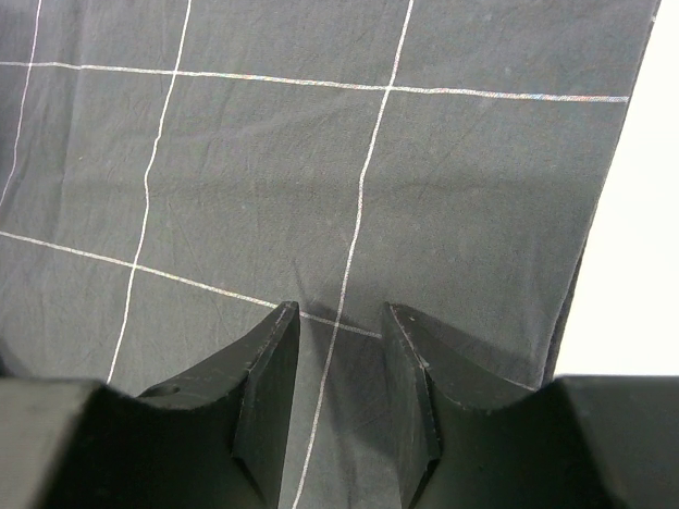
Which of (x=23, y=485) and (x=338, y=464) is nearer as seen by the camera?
(x=23, y=485)

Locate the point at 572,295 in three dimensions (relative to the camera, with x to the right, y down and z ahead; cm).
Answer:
(7.2, 1.3, 13.2)

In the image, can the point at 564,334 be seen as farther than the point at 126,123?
No

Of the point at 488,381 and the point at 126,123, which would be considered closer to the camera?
the point at 488,381

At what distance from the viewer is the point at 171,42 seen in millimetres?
187

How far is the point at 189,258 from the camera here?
182 millimetres

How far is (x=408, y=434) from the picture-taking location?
88mm

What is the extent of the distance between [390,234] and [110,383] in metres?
0.15

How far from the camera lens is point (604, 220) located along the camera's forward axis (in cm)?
12.9

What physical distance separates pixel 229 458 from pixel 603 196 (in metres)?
0.13

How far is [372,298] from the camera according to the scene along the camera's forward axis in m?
0.15

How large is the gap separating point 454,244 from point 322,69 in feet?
0.27

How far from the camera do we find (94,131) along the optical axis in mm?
201

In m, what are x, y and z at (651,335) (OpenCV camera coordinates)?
(0.091, 0.024, 0.124)

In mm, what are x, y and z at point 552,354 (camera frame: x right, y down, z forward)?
(67, 31, 134)

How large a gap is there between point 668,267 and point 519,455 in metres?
0.11

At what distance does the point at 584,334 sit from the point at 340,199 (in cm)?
9.2

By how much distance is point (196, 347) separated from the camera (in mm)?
180

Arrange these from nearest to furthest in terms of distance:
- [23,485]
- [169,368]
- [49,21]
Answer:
[23,485]
[169,368]
[49,21]

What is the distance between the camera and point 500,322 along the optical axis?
0.14 metres

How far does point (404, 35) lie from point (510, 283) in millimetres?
94

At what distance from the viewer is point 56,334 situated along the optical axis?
20.7cm

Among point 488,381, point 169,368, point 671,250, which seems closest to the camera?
point 488,381
